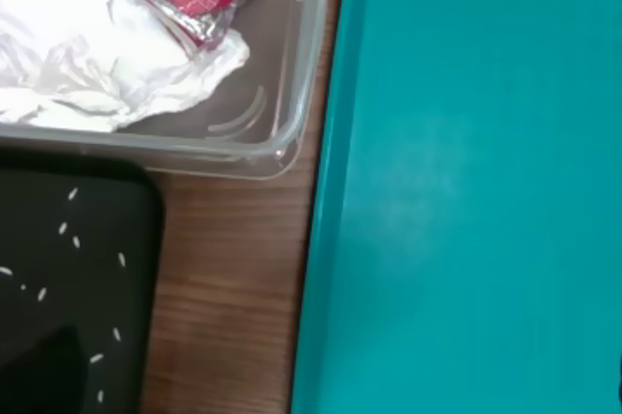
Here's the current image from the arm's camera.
Centering the claw on the crumpled white tissue at (28, 32) means moving it 165 millimeters left and 4 millimeters up.
Along the gripper's pointing direction, the crumpled white tissue at (28, 32) lies ahead of the fingertips by 209 millimeters.
